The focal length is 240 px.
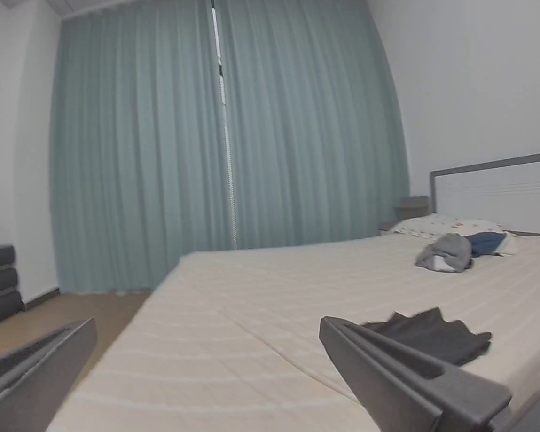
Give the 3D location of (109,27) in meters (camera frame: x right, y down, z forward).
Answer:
(-1.475, -1.910, 1.650)

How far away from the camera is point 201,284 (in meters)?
0.948

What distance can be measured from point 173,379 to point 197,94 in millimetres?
2014

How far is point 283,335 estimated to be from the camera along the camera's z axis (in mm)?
560

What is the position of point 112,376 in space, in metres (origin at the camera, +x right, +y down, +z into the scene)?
(-0.273, 0.309, 0.343)

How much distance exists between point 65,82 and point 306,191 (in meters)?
2.493

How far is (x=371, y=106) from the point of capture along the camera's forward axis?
213.6cm

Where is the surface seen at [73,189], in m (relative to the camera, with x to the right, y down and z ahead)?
(-1.697, -0.223, 1.665)

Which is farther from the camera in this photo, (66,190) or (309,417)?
(66,190)

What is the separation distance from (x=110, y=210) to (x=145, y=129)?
2.497 feet

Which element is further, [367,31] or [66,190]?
[367,31]

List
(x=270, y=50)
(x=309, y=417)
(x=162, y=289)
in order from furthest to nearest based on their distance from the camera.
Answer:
(x=270, y=50) > (x=162, y=289) > (x=309, y=417)

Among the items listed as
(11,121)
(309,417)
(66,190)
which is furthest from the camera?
(66,190)

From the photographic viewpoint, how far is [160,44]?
1757mm

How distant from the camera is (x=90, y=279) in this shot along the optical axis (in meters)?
1.725

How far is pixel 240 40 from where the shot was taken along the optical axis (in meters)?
1.886

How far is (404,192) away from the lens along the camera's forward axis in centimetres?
227.5

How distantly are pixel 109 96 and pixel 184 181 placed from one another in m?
1.080

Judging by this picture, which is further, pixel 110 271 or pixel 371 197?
pixel 371 197

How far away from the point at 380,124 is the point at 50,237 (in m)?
3.207

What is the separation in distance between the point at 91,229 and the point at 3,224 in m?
0.745

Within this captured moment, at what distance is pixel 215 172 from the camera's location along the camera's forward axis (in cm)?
188.3

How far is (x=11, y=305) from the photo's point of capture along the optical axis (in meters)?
1.070
